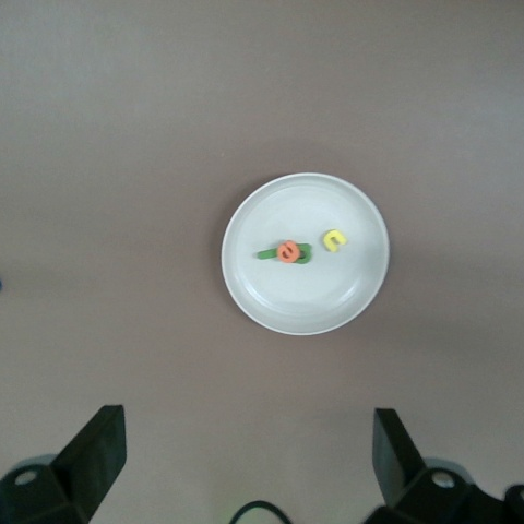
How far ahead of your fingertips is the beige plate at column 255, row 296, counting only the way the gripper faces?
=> approximately 14.4 inches
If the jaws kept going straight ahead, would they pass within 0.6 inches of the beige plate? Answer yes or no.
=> no
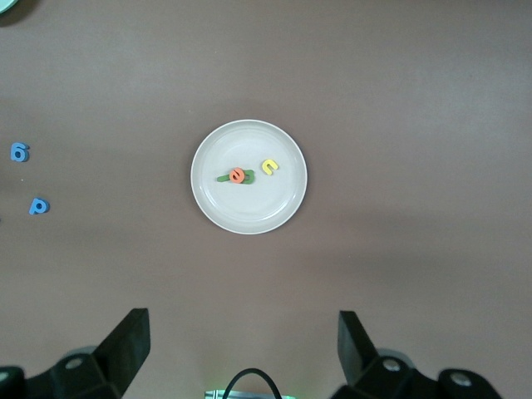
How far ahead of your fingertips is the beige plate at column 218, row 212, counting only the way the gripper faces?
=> approximately 16.4 inches
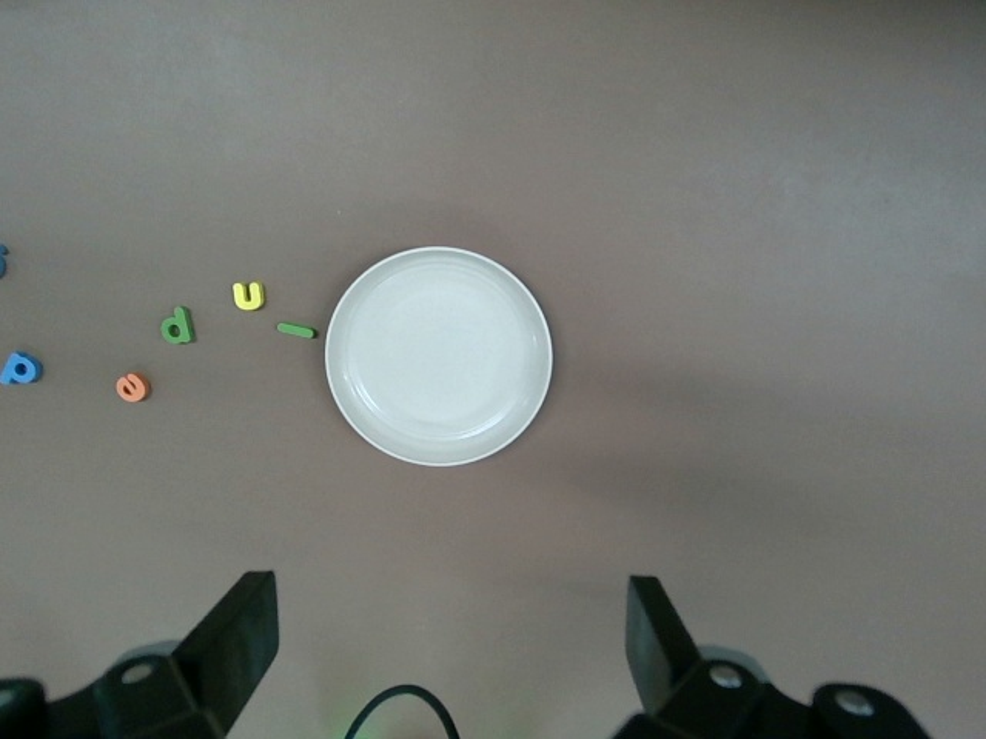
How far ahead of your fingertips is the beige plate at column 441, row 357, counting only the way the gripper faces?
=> approximately 15.3 inches
